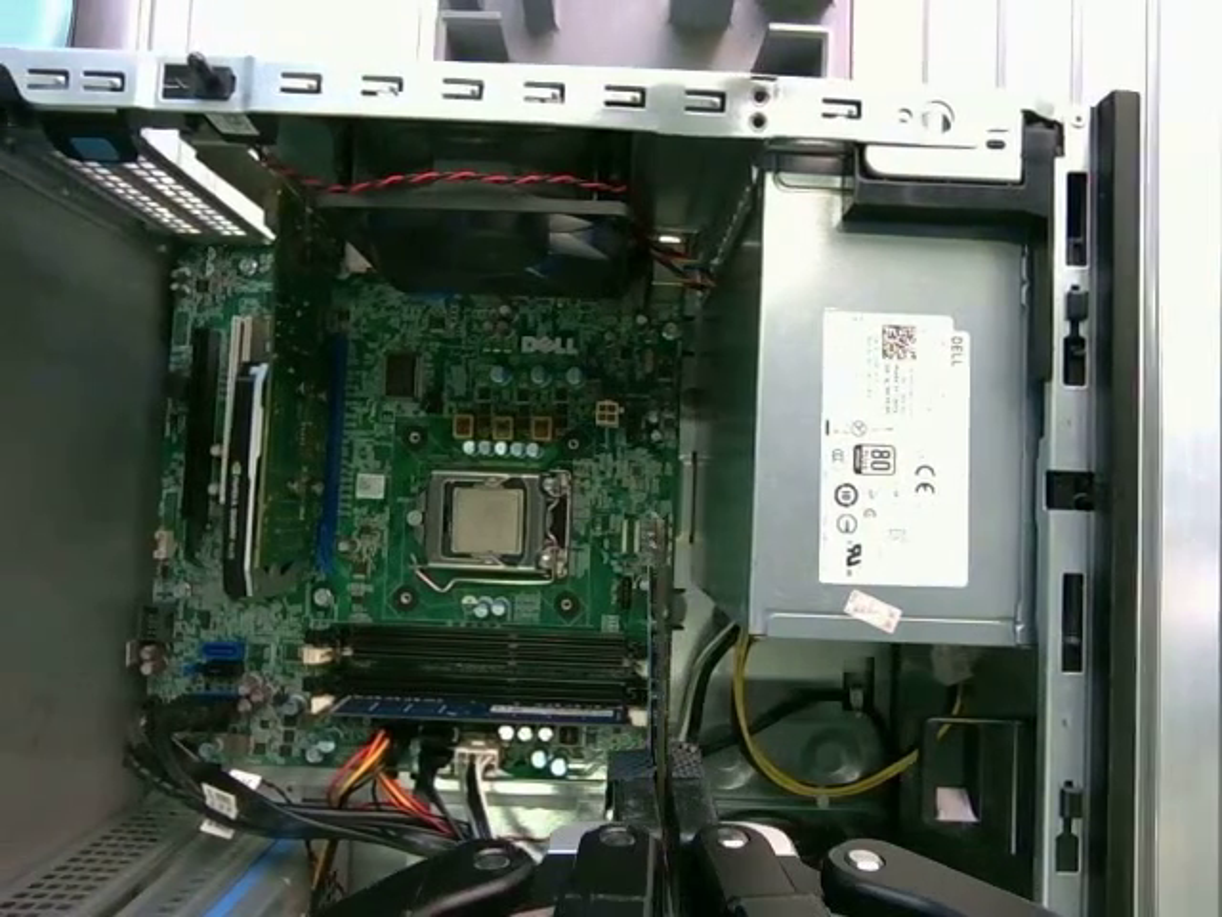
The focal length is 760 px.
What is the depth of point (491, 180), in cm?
21.2
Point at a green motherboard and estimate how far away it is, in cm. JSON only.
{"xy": [468, 476], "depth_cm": 35.2}
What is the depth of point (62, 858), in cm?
29.3
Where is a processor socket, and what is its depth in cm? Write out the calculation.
Pixel: (489, 520)
Opposite edges: (424, 525), (568, 525)
Apparent span = 568 - 424 = 144 px
Actual span: about 6.6 cm
Distance = focal length * actual span / apparent span = 760 * 6.6 / 144 = 34.8 cm
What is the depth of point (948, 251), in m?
0.218
